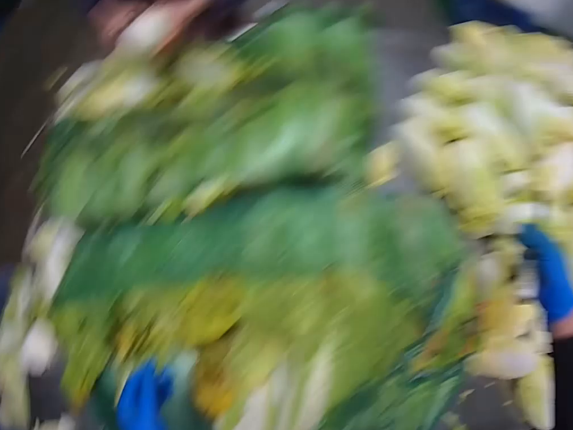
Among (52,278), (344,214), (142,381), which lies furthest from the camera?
(52,278)

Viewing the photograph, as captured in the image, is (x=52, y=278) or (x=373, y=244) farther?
(x=52, y=278)

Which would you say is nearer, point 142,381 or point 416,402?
point 142,381

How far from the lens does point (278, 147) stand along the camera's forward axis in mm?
592

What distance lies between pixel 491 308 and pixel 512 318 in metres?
0.049

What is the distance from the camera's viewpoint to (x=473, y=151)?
658 millimetres

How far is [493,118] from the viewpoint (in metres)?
0.647

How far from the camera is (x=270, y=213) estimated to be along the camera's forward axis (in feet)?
1.838

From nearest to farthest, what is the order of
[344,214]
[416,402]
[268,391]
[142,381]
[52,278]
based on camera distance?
[142,381] → [416,402] → [268,391] → [344,214] → [52,278]

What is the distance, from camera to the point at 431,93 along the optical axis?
0.725 m

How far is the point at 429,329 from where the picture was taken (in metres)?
0.464

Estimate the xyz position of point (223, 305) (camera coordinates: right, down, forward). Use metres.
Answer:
(-0.093, 0.130, 0.488)

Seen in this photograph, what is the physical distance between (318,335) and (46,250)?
615mm

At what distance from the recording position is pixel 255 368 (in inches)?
19.81

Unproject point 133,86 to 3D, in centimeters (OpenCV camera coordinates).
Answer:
(-37.9, -32.2, 75.9)

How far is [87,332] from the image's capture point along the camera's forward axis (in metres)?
0.488

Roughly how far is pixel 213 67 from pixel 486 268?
76.6cm

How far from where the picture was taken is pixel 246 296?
0.505 meters

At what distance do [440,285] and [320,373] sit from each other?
233mm

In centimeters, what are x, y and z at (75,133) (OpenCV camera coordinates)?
(-49.1, -19.8, 68.5)

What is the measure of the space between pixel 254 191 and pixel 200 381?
0.331 m

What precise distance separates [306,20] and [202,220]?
53.4 cm
